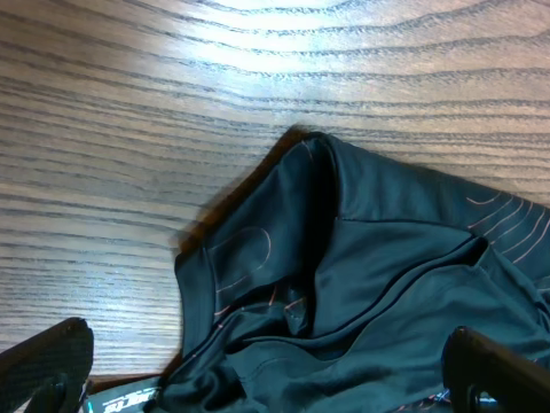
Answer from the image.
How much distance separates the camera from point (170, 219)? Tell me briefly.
It's 6.6 inches away.
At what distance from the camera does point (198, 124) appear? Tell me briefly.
I'd say 6.0 inches.
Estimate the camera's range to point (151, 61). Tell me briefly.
Maybe 5.5 inches.
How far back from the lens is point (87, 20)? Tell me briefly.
Close to 5.1 inches.
